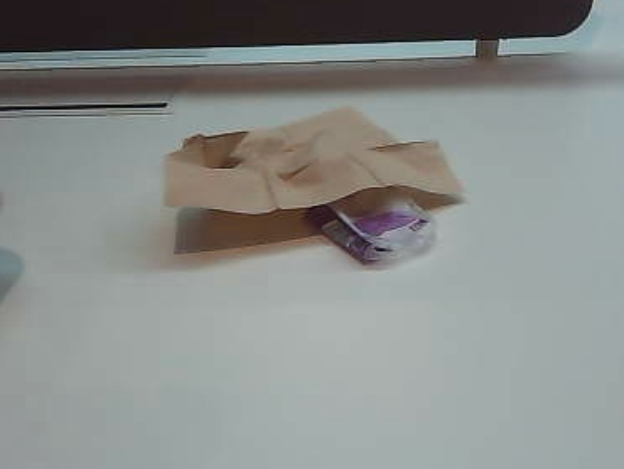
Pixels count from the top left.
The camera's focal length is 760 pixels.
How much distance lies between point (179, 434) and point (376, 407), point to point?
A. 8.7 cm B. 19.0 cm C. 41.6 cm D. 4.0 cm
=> A. 8.7 cm
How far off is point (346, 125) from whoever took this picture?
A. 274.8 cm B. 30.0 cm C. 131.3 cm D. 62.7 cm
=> D. 62.7 cm
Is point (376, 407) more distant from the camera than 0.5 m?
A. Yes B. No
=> B. No
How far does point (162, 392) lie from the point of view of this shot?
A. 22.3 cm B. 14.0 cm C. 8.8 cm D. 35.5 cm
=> D. 35.5 cm
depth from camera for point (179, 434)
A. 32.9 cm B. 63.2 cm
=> A. 32.9 cm
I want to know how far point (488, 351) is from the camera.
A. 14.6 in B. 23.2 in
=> A. 14.6 in
